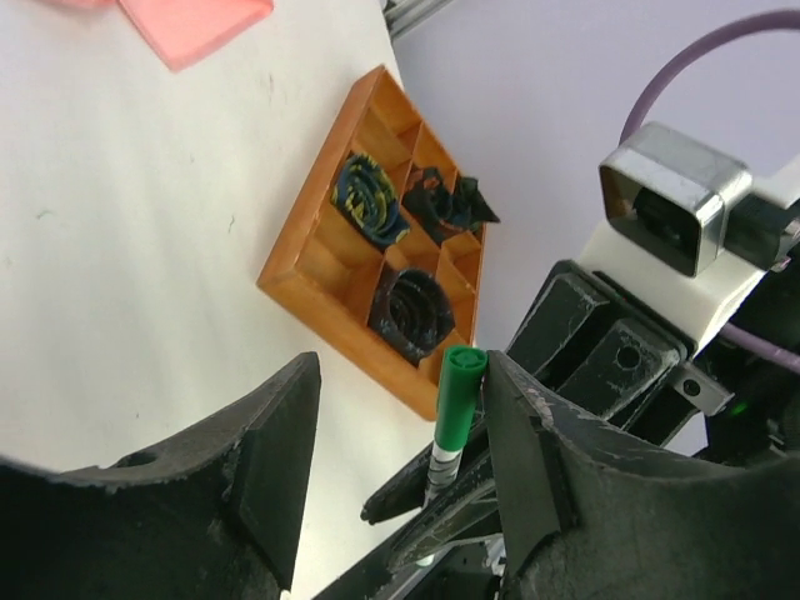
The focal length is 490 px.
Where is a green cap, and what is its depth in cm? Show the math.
Location: (465, 363)
Opposite edges: (439, 394), (477, 402)
Size in pixels = √((477 − 439)² + (402 − 394)²) = 39 px
Physical size ≈ 1.1 cm
Distance = focal length × physical size ÷ size in pixels = 490 × 1.1 ÷ 39 = 13.8 cm
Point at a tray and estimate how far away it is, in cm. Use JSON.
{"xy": [331, 303], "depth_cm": 41.2}
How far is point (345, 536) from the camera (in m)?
0.41
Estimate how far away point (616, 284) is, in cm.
19.3
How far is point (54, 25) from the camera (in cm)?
33.1
